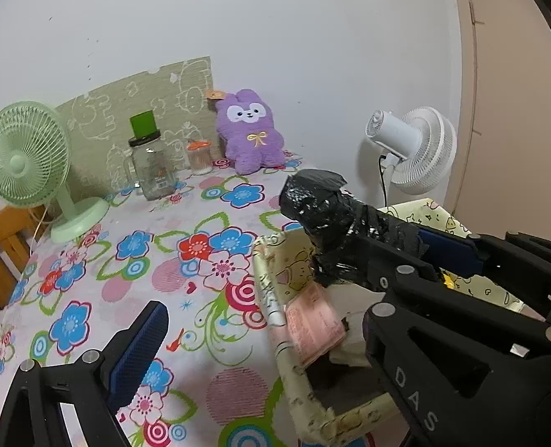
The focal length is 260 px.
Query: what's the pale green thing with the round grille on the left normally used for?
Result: blowing air to cool people
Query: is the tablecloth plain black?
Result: No, it's white with a red and blue floral pattern.
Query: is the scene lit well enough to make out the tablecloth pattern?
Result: Yes, the lighting is bright and even, and the pattern shows clearly.
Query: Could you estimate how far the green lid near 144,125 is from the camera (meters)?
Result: The green lid near 144,125 appears at a camera distance of 0.439 m.
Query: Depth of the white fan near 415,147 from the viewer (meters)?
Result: The estimated depth of the white fan near 415,147 from the camera is 0.653 m.
